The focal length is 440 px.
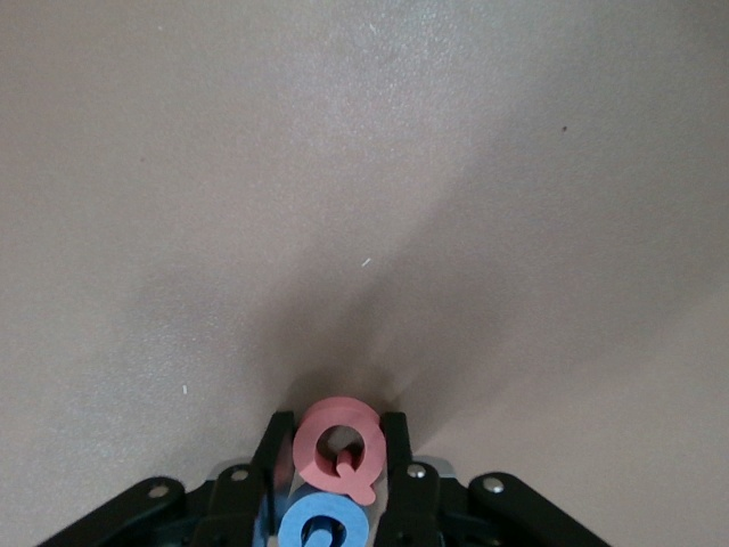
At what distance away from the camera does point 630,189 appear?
0.150 m

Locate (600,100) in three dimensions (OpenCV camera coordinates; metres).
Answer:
(0.078, -0.058, 0.146)

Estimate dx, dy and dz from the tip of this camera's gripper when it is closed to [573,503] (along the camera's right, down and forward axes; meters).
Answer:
(0.089, 0.027, 0.003)

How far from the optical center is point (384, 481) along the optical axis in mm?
161

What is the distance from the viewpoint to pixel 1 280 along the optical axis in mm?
148

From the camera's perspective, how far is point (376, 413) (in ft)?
0.519

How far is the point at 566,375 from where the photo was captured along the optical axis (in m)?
0.159

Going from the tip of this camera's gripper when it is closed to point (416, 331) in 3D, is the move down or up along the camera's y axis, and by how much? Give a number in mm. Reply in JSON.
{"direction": "up", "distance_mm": 40}

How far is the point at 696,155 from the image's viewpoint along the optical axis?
0.149m

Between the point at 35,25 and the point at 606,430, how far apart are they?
237 mm

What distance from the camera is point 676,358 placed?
15.9 centimetres

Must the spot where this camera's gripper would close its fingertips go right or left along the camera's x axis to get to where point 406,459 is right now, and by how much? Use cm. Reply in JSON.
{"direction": "right", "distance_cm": 2.2}

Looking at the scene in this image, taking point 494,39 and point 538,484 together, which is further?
point 538,484

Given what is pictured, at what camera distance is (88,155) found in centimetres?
14.3

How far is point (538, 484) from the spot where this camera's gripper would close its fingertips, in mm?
78

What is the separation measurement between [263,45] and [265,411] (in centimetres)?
12.4

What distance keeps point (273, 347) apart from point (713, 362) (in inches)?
6.30

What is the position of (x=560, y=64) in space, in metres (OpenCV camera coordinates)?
(0.064, -0.069, 0.144)

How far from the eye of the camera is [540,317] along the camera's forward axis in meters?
0.155

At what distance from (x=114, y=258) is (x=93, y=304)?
0.71 inches

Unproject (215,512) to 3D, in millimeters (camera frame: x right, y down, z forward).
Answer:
(-33, 52, 97)

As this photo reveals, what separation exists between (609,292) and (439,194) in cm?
7.0

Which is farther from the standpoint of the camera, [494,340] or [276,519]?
[494,340]

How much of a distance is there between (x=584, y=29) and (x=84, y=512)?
24.3 cm
